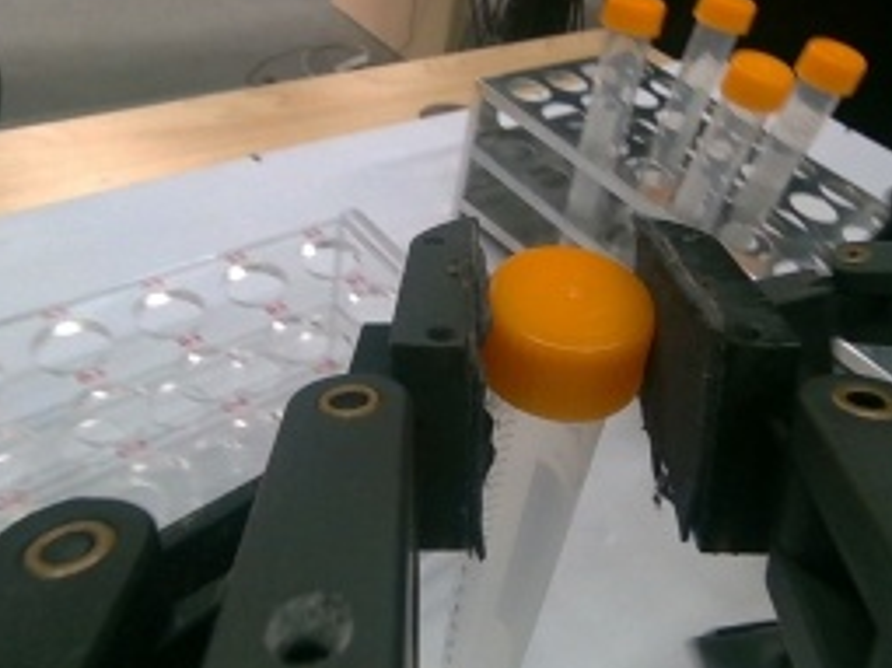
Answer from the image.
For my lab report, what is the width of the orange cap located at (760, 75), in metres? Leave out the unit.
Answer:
0.019
